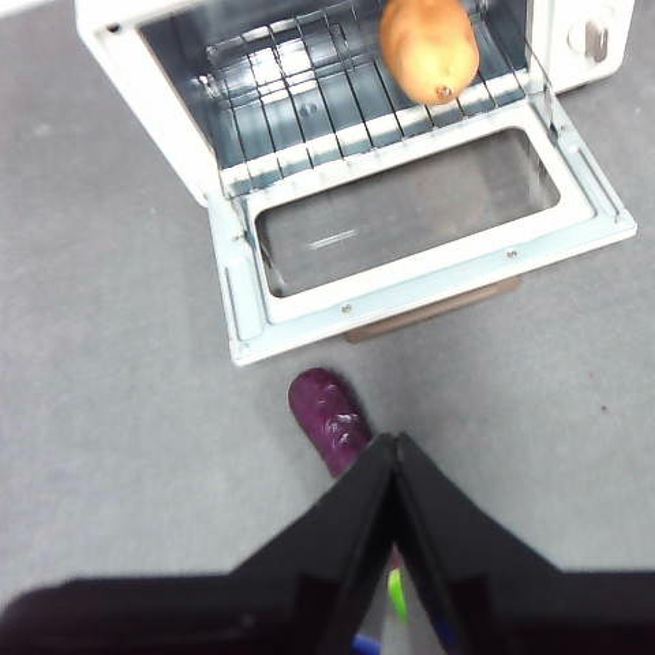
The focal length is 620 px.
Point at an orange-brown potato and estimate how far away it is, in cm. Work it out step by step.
Pixel: (426, 34)
Edges: (382, 51), (478, 51)
Apparent size = 478 - 382 = 96 px
Real size: about 7.2 cm
Depth = focal length * real size / apparent size = 620 * 7.2 / 96 = 46.5 cm
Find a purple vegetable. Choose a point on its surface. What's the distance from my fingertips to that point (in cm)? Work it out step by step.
Where the fingertips would meet: pixel (397, 477), depth: about 12.3 cm
Purple vegetable: pixel (322, 403), depth: about 41.4 cm
Ahead = object depth - fingertip depth = 41.4 - 12.3 = 29.1 cm
Right of the fingertips: about -4.8 cm
Down from the fingertips: about 2.1 cm
Straight-line distance = sqrt(ahead^2 + right^2 + down^2) = sqrt(29.1^2 + (-4.8)^2 + 2.1^2) = 29.6 cm
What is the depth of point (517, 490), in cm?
40.9
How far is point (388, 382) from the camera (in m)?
0.456
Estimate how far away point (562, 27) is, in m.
0.457
